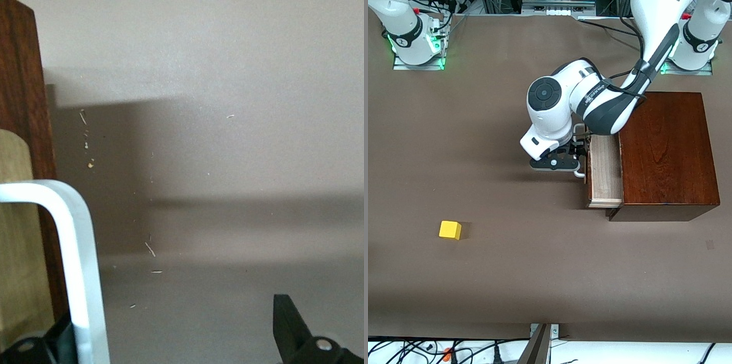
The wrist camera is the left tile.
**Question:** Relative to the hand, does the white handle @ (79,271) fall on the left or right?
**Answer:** Hmm, left.

